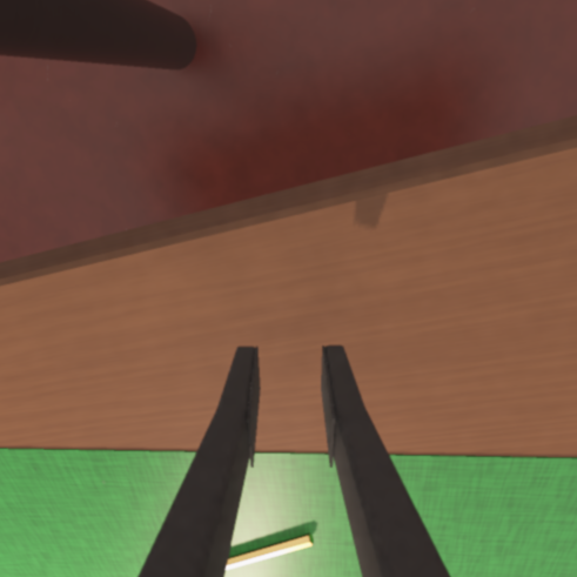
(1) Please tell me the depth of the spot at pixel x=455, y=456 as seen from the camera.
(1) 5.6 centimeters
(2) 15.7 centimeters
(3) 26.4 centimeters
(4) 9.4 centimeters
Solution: (2) 15.7 centimeters
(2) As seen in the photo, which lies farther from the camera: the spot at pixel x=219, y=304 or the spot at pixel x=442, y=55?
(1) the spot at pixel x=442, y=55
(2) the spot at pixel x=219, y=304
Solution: (1) the spot at pixel x=442, y=55
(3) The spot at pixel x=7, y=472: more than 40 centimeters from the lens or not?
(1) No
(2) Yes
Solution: (1) No
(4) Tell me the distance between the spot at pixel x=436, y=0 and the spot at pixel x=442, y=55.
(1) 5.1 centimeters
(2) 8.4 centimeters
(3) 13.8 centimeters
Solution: (2) 8.4 centimeters
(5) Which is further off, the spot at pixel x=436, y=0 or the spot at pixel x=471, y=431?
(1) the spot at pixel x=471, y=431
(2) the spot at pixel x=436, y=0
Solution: (2) the spot at pixel x=436, y=0
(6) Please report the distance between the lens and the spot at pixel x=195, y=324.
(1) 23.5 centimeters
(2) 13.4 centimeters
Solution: (2) 13.4 centimeters
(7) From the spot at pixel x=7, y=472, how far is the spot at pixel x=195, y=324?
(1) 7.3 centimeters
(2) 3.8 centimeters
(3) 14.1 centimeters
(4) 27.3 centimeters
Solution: (3) 14.1 centimeters
